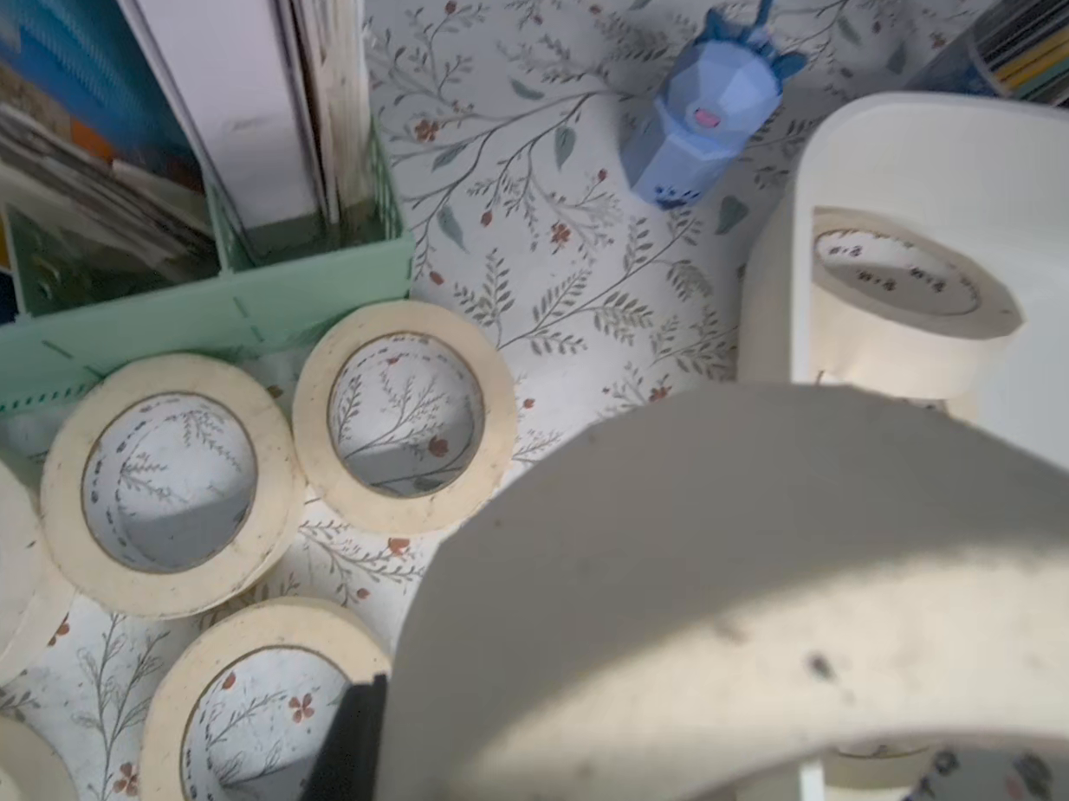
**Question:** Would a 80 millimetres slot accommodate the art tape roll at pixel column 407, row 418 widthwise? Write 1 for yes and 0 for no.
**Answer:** 0

